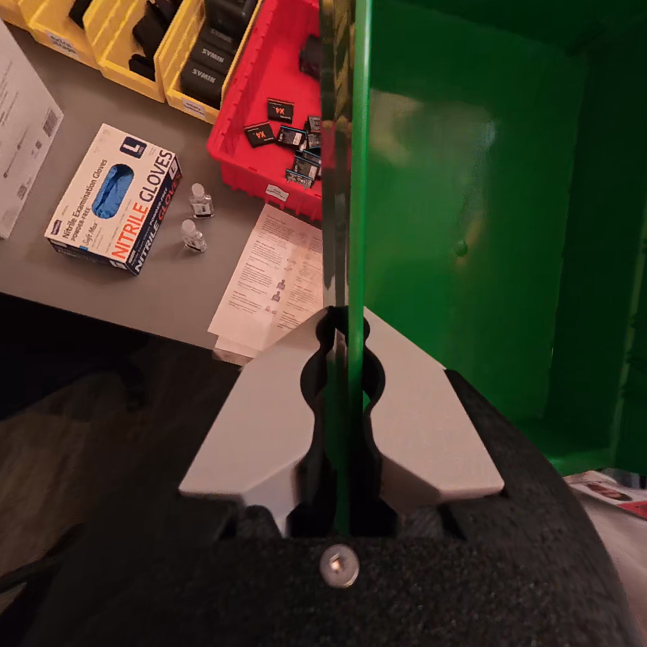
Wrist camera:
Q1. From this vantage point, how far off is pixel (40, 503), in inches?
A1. Pixel (40, 503) sits about 44.1 in away.

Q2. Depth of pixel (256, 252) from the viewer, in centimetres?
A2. The camera is 65.4 cm from pixel (256, 252).

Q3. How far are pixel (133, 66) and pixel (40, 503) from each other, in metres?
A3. Somewhere around 1.292 m.

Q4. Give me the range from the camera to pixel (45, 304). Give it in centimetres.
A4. Roughly 56.2 cm.

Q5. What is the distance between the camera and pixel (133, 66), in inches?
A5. About 24.7 in from the camera.

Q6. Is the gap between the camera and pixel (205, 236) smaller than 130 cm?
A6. Yes.

